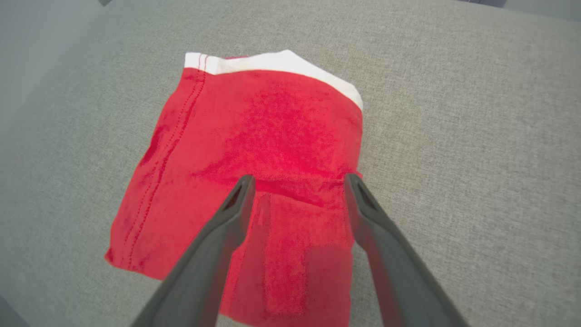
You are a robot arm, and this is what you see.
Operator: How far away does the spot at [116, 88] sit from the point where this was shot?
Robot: 25.7 cm.
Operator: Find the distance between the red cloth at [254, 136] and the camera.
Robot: 14.3 cm.
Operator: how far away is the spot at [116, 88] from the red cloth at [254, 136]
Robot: 22.7 cm.
